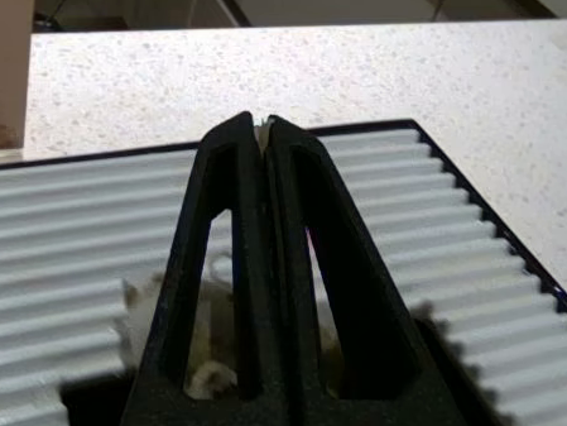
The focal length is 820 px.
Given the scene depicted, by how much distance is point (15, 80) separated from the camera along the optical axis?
1.121 feet

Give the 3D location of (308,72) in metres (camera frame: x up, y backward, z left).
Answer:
(0.083, -0.494, -0.014)

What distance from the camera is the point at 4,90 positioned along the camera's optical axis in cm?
34.3

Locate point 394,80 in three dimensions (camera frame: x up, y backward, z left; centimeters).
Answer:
(8.1, -51.4, -6.7)

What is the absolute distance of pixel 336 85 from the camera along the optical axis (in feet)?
1.62

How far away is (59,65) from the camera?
43.7 centimetres

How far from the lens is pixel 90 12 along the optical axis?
6.118 feet

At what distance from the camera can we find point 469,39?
577 millimetres

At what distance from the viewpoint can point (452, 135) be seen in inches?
19.08

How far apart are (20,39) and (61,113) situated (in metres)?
0.08

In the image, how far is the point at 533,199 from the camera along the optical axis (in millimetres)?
458

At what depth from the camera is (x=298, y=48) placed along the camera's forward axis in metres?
0.51

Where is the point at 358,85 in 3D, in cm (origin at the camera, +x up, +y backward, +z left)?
(7.6, -49.9, -4.3)
